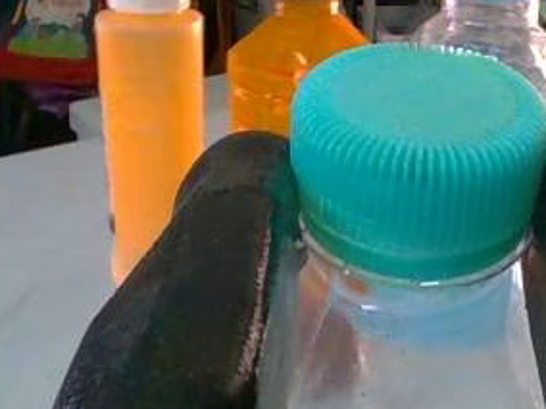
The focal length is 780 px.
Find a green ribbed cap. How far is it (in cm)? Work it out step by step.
Position in the image: (416, 143)
Edges: (293, 147), (539, 180)
Span in pixels = sqrt((539 - 293)^2 + (180 - 147)^2) = 248 px
True span: about 2.8 cm
Depth = focal length * true span / span in pixels = 780 * 2.8 / 248 = 8.8 cm
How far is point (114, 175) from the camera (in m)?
0.408
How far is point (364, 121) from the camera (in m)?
0.086
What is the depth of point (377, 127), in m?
0.085
